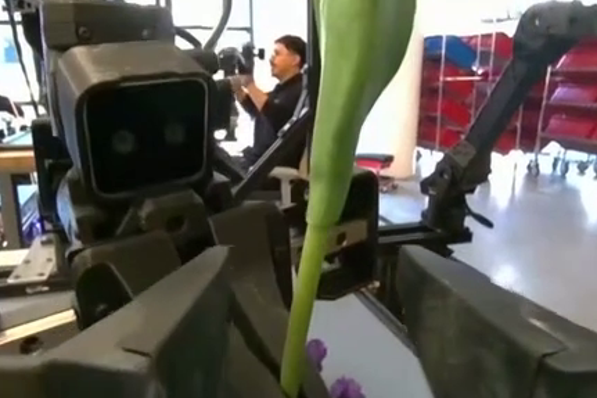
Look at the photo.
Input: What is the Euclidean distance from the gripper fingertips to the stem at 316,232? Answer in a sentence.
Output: Measured at the fingertips, my distance to the stem at 316,232 is 0.009 metres.
